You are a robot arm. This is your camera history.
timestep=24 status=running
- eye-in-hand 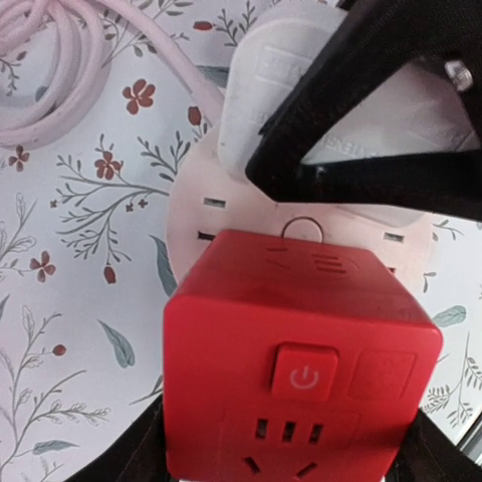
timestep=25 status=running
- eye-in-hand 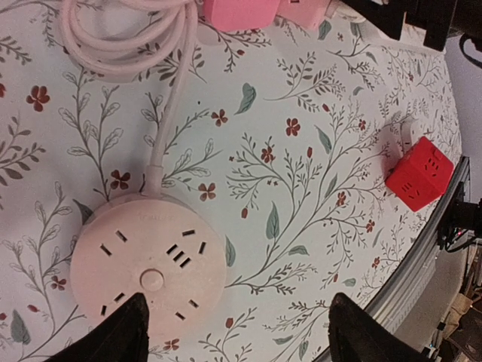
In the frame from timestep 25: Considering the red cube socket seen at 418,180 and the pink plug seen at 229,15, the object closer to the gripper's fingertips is the pink plug.
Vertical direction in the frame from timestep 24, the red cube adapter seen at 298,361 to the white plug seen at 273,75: up.
